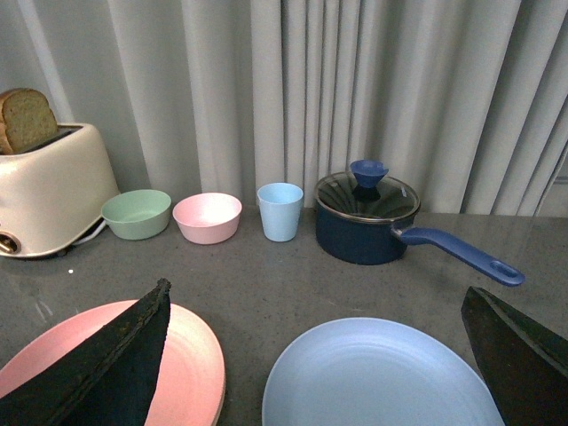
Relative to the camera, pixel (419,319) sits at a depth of 45.9 cm.
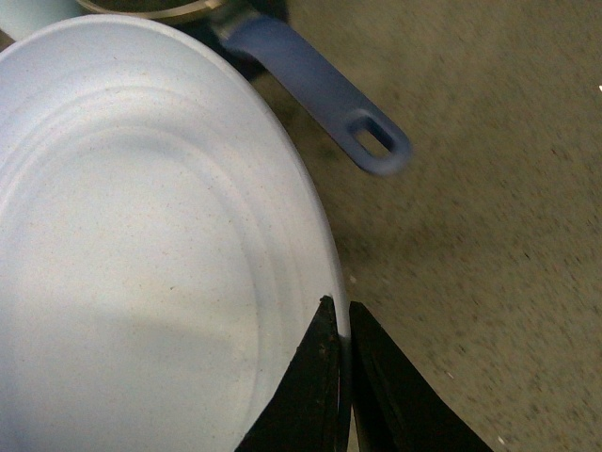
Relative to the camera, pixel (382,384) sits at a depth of 7.0 cm.
